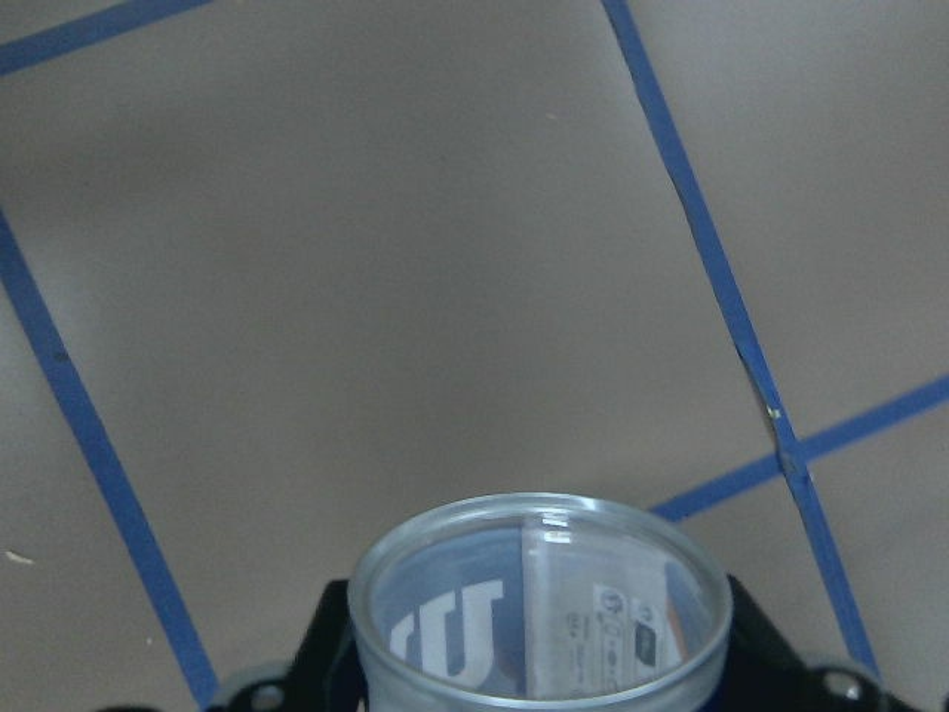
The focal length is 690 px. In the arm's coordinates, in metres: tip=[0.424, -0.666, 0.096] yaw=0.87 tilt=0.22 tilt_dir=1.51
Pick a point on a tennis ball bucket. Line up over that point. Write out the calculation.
Tennis ball bucket: at (498, 601)
Spot straight below the gripper: (507, 577)
Error right in the picture: about -0.003 m
Error up in the picture: about -0.006 m
Picture right, in the arm's axes = (cos(yaw), sin(yaw)) = (cos(0.87), sin(0.87)) = (0.645, 0.764)
Picture up, in the arm's axes = (-sin(yaw), cos(yaw)) = (-0.764, 0.645)
Move = error right * picture right + error up * picture up = -0.003 * (0.645, 0.764) + (-0.006) * (-0.764, 0.645) = (0.003, -0.006) m
New position = tip + move = (0.424, -0.666) + (0.003, -0.006) = (0.427, -0.672) m
Length of the move = sqrt(0.003^2 + (-0.006)^2) = 0.007 m
Lined up to begin with (within 0.02 m)? 0.007 < 0.02, so yes
